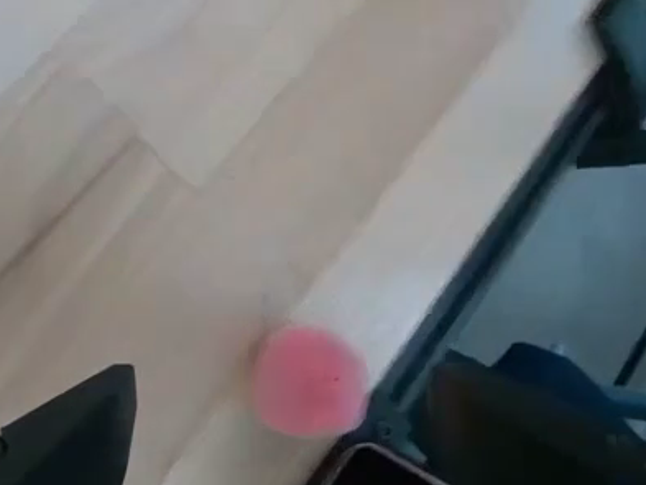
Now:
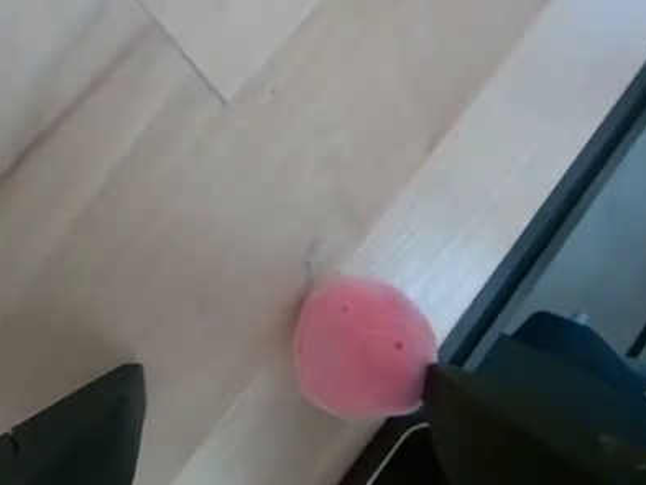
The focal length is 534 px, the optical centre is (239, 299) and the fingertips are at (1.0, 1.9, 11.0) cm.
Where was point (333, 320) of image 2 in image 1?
[284, 359]
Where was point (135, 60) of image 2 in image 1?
[122, 164]
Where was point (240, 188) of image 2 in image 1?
[207, 255]
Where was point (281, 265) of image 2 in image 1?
[243, 314]
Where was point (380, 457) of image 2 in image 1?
[331, 470]
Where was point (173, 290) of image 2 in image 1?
[155, 335]
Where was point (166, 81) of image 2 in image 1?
[146, 179]
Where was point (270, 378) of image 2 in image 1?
[235, 405]
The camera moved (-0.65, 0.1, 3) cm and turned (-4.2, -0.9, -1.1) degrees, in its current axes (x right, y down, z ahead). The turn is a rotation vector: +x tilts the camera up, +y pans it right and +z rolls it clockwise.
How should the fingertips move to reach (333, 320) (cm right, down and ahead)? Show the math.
Match in image 1: (284, 359)
Lens distortion: small
Corrected for the turn = (284, 359) rotated by (4.2, 0.9, 1.1) degrees = (291, 321)
Shift in x = 291 - 333 = -42 px
Pixels from centre = 291 - 239 = 52 px
Depth = (focal length · move right - pixels from centre · move ahead) / shift = (534 · (-0.65) - 52 · 3) / (-42) = (-347.1 - 156) / (-42) = -503.1 / (-42) = 12.0 cm
Right of the camera = (x - centre x) · depth / focal length = (333 - 239) · 12.0 / 534 = 2.1 cm
Down from the camera = (y - centre y) · depth / focal length = (320 - 299) · 12.0 / 534 = 0.5 cm
From the fingertips = (right, down, depth) - fingertips = (2.1, 0.5, 12.0) - (1.0, 1.9, 11.0) = (1.1, -1.4, 1.0) cm
Is that point where the fingertips would close? maybe
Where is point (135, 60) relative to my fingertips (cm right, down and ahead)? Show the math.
Match in image 1: (122, 164)
Lens distortion: small
Corrected for the turn = (122, 164) rotated by (4.2, 0.9, 1.1) degrees = (131, 120)
Shift in y = 120 - 60 = 60 px
Pixels from centre = 120 - 299 = -179 px
Depth = (focal length · move down - pixels from centre · move ahead) / shift = (534 · 0.1 - (-179) · 3) / 60 = (53.4 - (-537)) / 60 = 590.4 / 60 = 9.8 cm
Right of the camera = (x - centre x) · depth / focal length = (135 - 239) · 9.8 / 534 = -1.9 cm
Down from the camera = (y - centre y) · depth / focal length = (60 - 299) · 9.8 / 534 = -4.4 cm
From the fingertips = (right, down, depth) - fingertips = (-1.9, -4.4, 9.8) - (1.0, 1.9, 11.0) = (-2.9, -6.3, -1.2) cm
Is that point where the fingertips would close? no
